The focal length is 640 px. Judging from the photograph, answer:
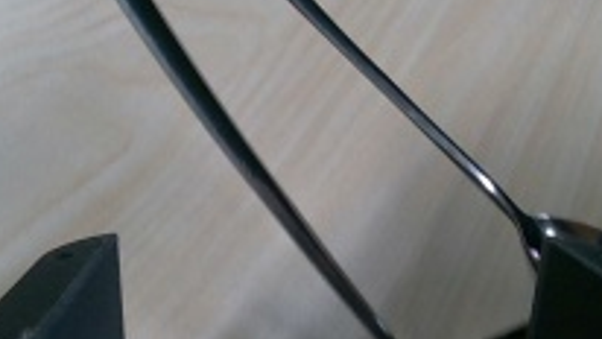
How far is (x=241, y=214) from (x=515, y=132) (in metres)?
0.132

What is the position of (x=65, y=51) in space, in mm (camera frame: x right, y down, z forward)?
(-60, -30, 161)

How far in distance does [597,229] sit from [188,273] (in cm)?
15.2

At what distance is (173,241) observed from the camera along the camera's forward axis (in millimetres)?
148

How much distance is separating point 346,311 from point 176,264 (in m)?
0.047

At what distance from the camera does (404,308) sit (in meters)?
0.174

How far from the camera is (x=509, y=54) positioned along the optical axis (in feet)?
0.912

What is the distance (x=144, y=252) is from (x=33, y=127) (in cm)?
3.9

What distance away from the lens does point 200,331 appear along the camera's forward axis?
0.458 ft

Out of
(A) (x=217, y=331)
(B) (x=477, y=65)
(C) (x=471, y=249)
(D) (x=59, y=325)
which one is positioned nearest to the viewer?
(D) (x=59, y=325)

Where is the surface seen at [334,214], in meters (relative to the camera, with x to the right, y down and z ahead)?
(0.009, 0.013, 0.179)

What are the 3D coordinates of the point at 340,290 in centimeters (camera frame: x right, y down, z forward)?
(0.9, 2.9, 15.0)

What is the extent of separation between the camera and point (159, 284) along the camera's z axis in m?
0.141

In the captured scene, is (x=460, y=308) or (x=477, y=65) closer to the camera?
(x=460, y=308)

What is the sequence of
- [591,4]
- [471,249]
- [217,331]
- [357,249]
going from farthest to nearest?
1. [591,4]
2. [471,249]
3. [357,249]
4. [217,331]

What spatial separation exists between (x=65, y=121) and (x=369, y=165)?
91mm

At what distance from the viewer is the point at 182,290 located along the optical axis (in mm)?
143

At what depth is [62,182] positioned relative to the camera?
0.465ft

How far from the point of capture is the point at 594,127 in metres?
0.283

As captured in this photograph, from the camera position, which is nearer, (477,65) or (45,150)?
(45,150)

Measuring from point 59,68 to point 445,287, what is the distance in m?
0.122

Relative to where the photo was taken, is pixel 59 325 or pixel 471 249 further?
pixel 471 249

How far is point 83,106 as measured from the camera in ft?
0.511
